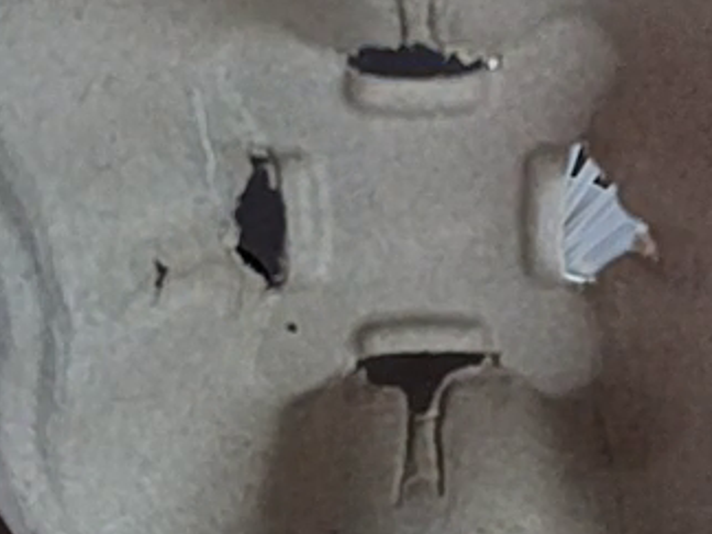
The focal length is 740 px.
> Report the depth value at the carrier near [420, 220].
10.1 cm
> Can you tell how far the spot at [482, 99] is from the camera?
9.3 cm
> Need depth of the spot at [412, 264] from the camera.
10.3 cm
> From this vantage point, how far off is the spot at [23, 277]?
7.0 cm
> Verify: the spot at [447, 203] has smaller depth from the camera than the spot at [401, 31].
no
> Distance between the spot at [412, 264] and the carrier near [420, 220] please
0.6 cm
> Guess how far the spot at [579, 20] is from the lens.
8.0 cm
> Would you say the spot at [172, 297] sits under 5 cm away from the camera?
no
